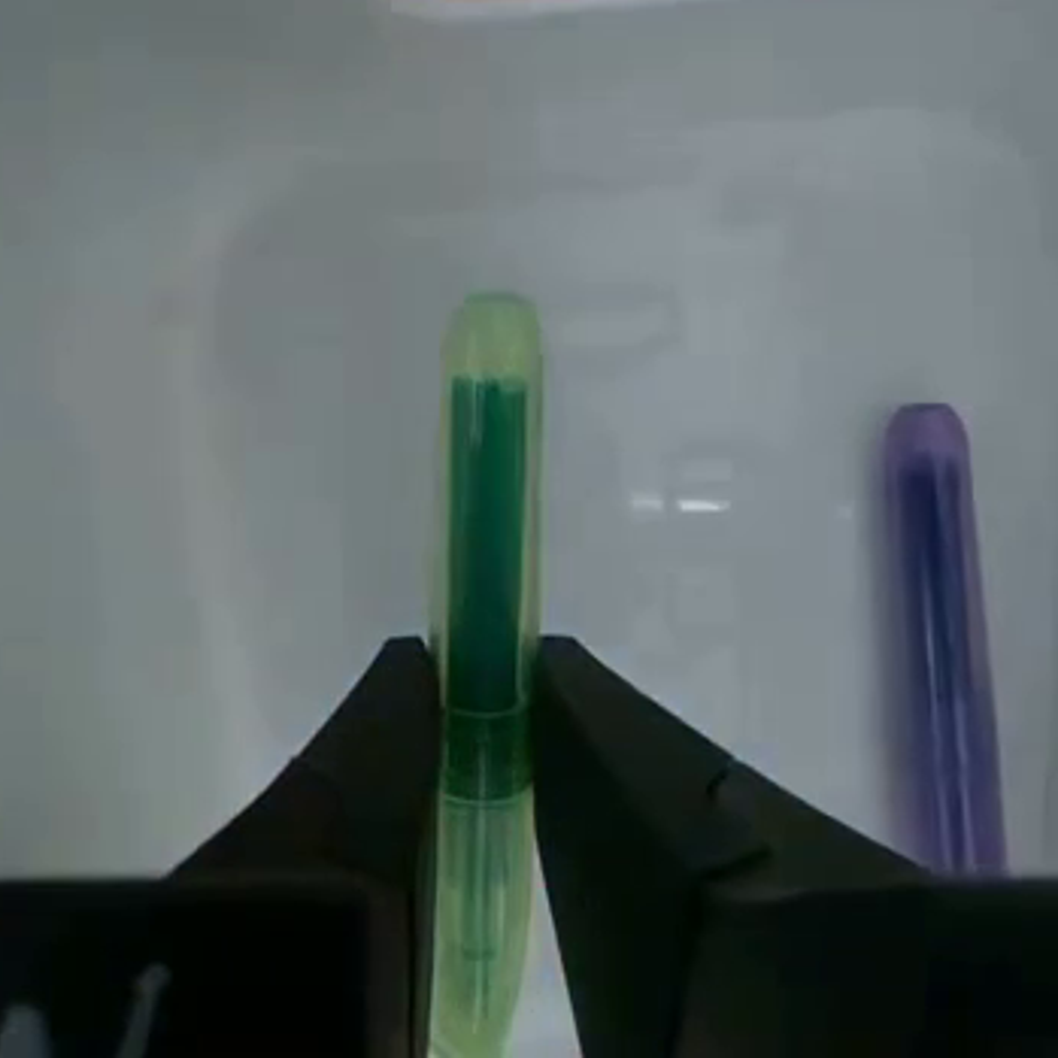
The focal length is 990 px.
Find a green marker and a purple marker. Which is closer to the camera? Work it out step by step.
Green marker: at (489, 486), depth ≈ 9.9 cm
Purple marker: at (938, 635), depth ≈ 14.0 cm
Compare the depths: 9.9 < 14.0
Answer: green marker
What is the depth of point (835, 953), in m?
0.046
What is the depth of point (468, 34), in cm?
12.9
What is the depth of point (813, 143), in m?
0.129
